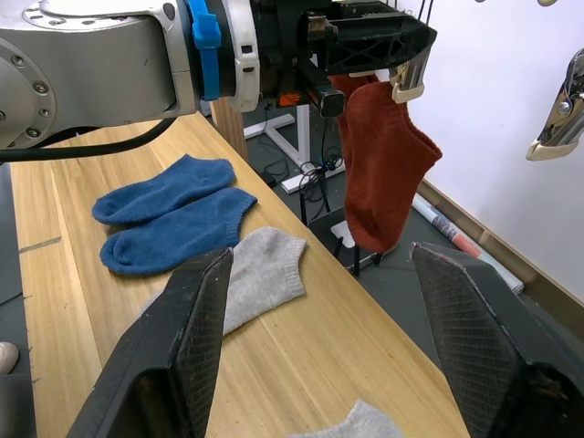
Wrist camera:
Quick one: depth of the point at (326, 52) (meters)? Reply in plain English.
The distance from the camera to the point at (326, 52) is 0.185 m.

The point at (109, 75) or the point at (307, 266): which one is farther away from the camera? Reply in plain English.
In terms of distance to the camera, between the point at (109, 75) and the point at (307, 266) the larger belongs to the point at (307, 266).

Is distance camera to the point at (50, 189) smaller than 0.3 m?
no

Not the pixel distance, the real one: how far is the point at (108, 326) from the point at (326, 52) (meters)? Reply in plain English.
Measured in 3D, the distance from the point at (108, 326) to the point at (326, 52) is 0.314 m.

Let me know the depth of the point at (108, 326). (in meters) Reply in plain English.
The point at (108, 326) appears at a camera distance of 0.340 m.

